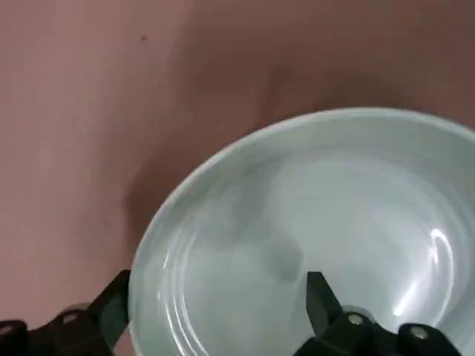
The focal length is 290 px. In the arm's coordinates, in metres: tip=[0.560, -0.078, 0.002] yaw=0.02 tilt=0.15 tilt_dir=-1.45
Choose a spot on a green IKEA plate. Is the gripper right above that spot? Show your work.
Green IKEA plate: at (312, 245)
Where the gripper would land: (223, 275)
Offset right in the picture ≈ 0.045 m
Offset up in the picture ≈ 0.019 m
Picture right, in the arm's axes = (cos(yaw), sin(yaw)) = (cos(0.02), sin(0.02)) = (1.000, 0.020)
Picture up, in the arm's axes = (-sin(yaw), cos(yaw)) = (-0.020, 1.000)
Move = offset right × picture right + offset up × picture up = 0.045 × (1.000, 0.020) + 0.019 × (-0.020, 1.000) = (0.045, 0.020) m
Target = tip + move = (0.560, -0.078) + (0.045, 0.020) = (0.605, -0.058) m
Distance to move = √(0.045² + 0.020²) = 0.049 m
Lined up (within 0.02 m)? 0.049 ≥ 0.02, so no
